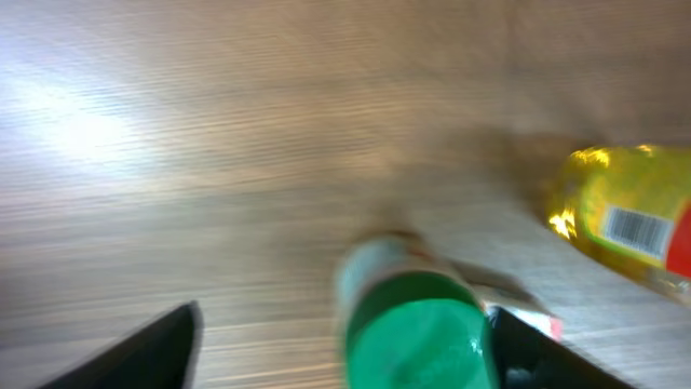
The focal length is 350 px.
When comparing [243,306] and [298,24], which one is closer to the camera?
[298,24]

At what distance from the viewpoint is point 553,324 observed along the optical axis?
8.71 inches

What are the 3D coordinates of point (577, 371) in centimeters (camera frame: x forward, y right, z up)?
(6.0, 4.1, -3.1)

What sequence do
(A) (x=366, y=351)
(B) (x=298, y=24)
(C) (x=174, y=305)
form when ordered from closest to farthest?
(A) (x=366, y=351)
(B) (x=298, y=24)
(C) (x=174, y=305)

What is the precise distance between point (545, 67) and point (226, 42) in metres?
0.177

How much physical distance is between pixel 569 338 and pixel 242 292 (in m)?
0.213

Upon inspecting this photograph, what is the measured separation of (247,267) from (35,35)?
168mm

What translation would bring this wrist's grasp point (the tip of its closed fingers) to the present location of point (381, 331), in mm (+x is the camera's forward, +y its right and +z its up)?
(4, 11, -4)

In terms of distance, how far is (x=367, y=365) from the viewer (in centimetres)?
10.0

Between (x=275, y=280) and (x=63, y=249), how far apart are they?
126mm

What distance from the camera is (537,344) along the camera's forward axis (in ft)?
0.228

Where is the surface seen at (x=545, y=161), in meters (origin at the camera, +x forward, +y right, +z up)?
(0.205, 0.120, 0.019)

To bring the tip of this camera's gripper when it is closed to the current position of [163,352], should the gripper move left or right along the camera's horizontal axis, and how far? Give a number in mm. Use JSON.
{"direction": "left", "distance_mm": 37}

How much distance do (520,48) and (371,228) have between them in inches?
5.16

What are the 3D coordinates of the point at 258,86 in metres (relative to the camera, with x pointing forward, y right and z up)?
(0.192, -0.046, 0.059)

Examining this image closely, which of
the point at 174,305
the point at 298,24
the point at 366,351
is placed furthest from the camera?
the point at 174,305

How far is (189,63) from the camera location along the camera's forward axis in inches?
7.41

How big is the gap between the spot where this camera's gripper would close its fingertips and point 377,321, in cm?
1.1

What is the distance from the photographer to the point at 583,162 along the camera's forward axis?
0.193 meters

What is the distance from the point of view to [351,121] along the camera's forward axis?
7.74 inches

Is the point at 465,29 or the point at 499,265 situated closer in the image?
the point at 465,29

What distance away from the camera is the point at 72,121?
19.1cm

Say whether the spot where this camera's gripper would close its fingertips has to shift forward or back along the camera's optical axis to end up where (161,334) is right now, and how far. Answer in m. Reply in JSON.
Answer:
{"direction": "back", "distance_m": 0.022}

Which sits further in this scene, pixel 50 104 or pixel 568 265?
pixel 568 265

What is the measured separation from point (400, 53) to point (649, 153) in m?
0.132

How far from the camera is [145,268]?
208mm

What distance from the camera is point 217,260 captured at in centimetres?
20.8
